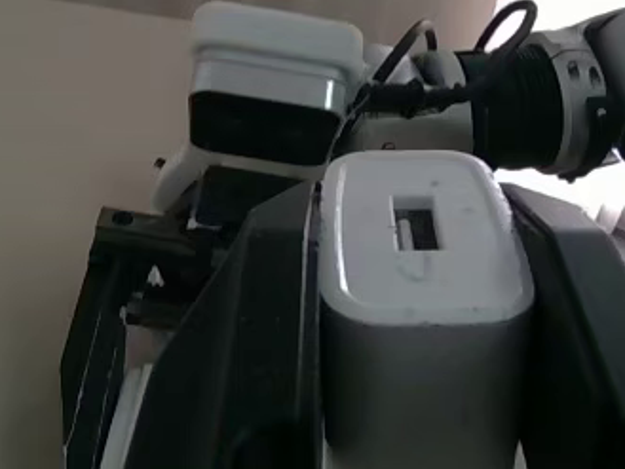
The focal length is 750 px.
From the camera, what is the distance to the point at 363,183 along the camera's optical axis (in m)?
0.092

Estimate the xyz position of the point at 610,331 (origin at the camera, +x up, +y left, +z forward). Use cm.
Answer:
(-0.8, -2.6, 6.6)

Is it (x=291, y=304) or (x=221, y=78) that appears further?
(x=221, y=78)

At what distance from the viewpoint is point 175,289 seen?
236mm

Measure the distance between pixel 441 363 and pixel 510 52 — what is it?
26.9 cm

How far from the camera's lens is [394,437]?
8.1cm

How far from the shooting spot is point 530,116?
312 millimetres

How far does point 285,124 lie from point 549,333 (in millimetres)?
141

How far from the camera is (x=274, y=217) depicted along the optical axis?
86 mm

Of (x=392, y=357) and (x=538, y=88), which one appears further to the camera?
(x=538, y=88)

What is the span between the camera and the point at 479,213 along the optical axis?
86mm

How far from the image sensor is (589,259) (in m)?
0.075

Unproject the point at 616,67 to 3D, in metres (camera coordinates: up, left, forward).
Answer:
(0.073, -0.133, 0.318)

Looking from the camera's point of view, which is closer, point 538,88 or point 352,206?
point 352,206

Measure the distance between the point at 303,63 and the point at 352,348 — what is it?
0.132m

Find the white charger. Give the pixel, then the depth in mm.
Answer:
[418,331], 72 mm

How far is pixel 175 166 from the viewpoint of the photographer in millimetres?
255
